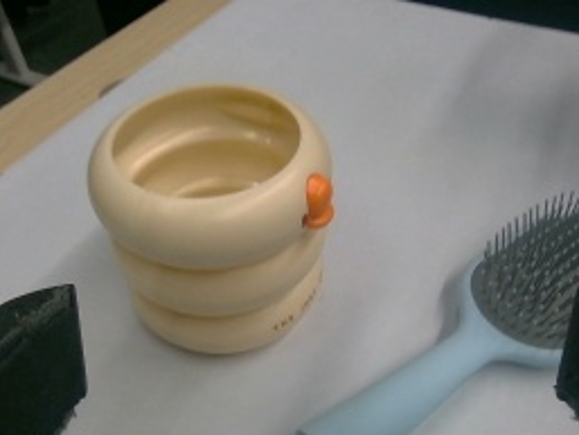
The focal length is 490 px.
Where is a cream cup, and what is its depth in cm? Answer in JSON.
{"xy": [210, 212], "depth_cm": 17.5}
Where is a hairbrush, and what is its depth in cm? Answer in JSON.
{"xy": [521, 305], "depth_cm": 23.3}
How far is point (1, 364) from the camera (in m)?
0.063
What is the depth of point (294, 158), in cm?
18.7
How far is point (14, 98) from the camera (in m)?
1.607
